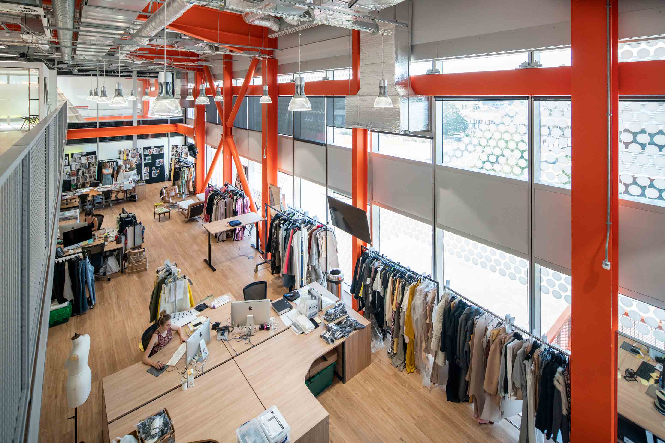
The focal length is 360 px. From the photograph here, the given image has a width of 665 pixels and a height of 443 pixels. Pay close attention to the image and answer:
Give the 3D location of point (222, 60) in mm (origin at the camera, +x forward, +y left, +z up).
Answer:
(11305, 3457, 5028)

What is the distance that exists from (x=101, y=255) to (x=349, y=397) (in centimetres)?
643

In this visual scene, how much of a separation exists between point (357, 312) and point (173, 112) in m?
3.61

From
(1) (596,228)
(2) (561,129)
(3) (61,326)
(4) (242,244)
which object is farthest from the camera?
(4) (242,244)

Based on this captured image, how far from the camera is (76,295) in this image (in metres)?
6.57

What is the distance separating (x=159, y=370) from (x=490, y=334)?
371cm

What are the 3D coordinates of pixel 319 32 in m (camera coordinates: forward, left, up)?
(6.72, 0.23, 3.52)

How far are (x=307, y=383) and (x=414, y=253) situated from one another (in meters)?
2.51

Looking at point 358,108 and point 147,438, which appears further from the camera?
point 358,108

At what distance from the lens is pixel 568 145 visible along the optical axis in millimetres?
3656

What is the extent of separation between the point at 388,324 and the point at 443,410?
1352mm

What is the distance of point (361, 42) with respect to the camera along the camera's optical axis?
5.31 metres

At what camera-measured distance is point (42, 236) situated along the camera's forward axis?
6.77ft

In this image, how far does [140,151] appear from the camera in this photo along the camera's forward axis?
1670 centimetres

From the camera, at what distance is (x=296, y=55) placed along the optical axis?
7.66m

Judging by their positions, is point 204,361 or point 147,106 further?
point 147,106

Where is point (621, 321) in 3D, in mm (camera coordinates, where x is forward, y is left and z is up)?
(3447, -2759, -954)

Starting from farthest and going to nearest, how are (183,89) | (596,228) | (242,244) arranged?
(183,89), (242,244), (596,228)

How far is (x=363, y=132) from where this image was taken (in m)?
6.04

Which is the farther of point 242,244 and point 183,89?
point 183,89

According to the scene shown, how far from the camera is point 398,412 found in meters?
4.58

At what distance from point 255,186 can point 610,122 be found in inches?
358

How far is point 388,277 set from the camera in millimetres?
5418
